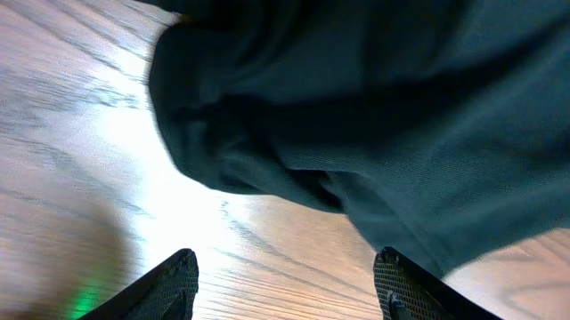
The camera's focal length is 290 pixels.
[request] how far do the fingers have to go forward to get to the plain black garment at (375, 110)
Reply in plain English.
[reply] Roughly 0.07 metres.
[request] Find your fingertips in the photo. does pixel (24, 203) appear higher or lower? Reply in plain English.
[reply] Pixel (24, 203) is higher in the photo.
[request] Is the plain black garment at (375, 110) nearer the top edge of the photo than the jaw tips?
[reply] Yes.
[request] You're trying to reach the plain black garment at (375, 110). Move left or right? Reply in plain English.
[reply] Right.
